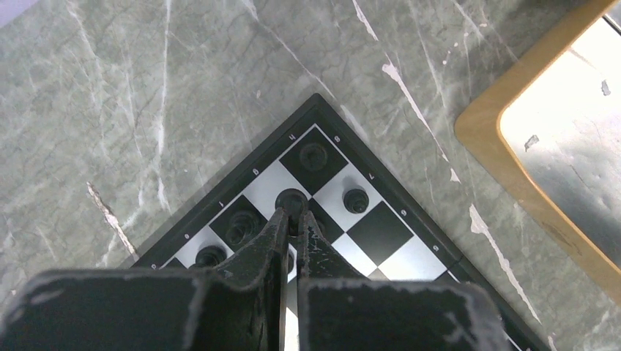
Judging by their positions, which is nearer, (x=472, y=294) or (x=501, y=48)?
(x=472, y=294)

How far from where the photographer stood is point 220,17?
0.208 meters

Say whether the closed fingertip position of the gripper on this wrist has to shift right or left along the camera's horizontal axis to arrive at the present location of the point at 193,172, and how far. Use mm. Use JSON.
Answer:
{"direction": "left", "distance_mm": 75}

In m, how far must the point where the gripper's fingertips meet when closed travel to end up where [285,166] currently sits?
0.058

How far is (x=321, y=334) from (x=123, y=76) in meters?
0.239

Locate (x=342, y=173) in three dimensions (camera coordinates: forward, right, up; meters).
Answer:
(0.201, 0.021, 0.002)

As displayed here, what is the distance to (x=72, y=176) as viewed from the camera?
223mm

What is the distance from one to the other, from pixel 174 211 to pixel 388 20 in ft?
0.639

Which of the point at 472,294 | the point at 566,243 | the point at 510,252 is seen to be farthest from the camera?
the point at 510,252

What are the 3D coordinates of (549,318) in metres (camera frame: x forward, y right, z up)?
(0.224, 0.172, -0.101)

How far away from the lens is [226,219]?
0.206m

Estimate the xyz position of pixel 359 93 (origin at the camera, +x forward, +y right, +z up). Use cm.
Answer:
(21.1, 3.3, 5.6)

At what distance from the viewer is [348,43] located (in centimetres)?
20.7

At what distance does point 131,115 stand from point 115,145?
24 millimetres

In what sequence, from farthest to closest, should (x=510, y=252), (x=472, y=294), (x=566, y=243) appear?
(x=510, y=252), (x=566, y=243), (x=472, y=294)

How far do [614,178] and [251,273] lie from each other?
0.255m

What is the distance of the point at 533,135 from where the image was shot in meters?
0.208

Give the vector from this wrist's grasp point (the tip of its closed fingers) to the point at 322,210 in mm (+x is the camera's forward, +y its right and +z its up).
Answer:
(54, 14, -4)

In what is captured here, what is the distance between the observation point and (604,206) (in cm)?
21.1

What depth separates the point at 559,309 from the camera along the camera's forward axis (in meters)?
0.223

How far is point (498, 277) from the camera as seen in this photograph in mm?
222

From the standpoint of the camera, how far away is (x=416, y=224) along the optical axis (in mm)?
203

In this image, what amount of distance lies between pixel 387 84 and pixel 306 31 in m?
0.063

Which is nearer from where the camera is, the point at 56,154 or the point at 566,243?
the point at 566,243

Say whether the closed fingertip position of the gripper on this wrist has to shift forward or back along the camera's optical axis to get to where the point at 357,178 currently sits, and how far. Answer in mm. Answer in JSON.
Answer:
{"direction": "forward", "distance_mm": 51}

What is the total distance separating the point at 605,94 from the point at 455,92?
9.5 centimetres

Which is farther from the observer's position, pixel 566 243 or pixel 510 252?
pixel 510 252
